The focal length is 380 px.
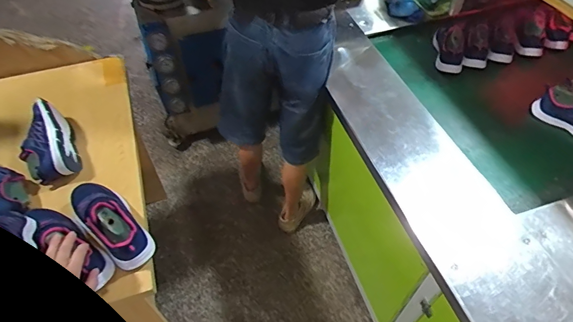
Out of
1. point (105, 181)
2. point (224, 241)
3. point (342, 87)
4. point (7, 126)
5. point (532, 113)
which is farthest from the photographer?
point (224, 241)

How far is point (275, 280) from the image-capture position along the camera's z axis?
1504mm

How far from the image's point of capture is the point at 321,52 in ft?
3.50

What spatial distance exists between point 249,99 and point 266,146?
66.4 centimetres

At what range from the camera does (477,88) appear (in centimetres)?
124.2

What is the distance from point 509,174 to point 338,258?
2.629 feet

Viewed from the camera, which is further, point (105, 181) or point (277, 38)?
point (277, 38)

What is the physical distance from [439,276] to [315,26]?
696 mm

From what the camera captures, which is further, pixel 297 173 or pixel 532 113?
pixel 297 173

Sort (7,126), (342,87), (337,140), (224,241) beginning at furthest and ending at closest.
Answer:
(337,140), (224,241), (342,87), (7,126)

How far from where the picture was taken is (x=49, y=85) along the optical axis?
1.15 m

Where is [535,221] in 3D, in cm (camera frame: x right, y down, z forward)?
(57.1, 13.9, 87.7)

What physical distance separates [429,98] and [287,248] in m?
0.81

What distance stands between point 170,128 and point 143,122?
0.534 feet

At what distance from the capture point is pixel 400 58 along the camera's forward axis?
4.336ft

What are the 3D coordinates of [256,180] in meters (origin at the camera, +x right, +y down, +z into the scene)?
(-0.132, 0.086, 1.702)

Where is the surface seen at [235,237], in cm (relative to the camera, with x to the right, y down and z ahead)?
(-21.6, 32.1, 161.1)

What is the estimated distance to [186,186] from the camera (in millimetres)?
1743

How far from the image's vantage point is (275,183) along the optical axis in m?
1.72

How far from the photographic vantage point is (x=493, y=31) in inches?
47.70

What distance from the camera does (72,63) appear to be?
1.16 meters

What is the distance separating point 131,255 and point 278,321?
2.735 ft

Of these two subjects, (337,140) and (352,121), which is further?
(337,140)
